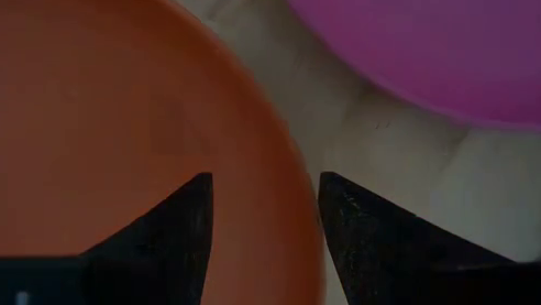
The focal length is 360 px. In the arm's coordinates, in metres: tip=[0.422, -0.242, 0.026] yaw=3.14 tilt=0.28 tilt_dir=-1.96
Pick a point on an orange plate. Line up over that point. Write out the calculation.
Orange plate: at (72, 97)
Spot straight below the gripper: (261, 175)
Gap right in the image ≈ -0.067 m
Gap up in the image ≈ 0.029 m
Image right, in the arm's axes = (cos(yaw), sin(yaw)) = (cos(3.14), sin(3.14)) = (-1.000, 0.002)
Image up, in the arm's axes = (-sin(yaw), cos(yaw)) = (-0.002, -1.000)
Move = gap right × image right + gap up × image up = -0.067 × (-1.000, 0.002) + 0.029 × (-0.002, -1.000) = (0.067, -0.029) m
Target = tip + move = (0.422, -0.242) + (0.067, -0.029) = (0.489, -0.271) m
Length of the move = √(0.067² + (-0.029)²) = 0.073 m
Lined up already (within 0.02 m)? 0.073 ≥ 0.02, so no
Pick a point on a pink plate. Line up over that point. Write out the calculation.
Pink plate: at (445, 7)
Spot straight below the gripper: (261, 175)
Gap right in the image ≈ 0.069 m
Gap up in the image ≈ 0.061 m
Image right, in the arm's axes = (cos(yaw), sin(yaw)) = (cos(3.14), sin(3.14)) = (-1.000, 0.002)
Image up, in the arm's axes = (-sin(yaw), cos(yaw)) = (-0.002, -1.000)
Move = gap right × image right + gap up × image up = 0.069 × (-1.000, 0.002) + 0.061 × (-0.002, -1.000) = (-0.069, -0.061) m
Target = tip + move = (0.422, -0.242) + (-0.069, -0.061) = (0.353, -0.303) m
Length of the move = √((-0.069)² + (-0.061)²) = 0.092 m
Lined up already (within 0.02 m)? 0.092 ≥ 0.02, so no
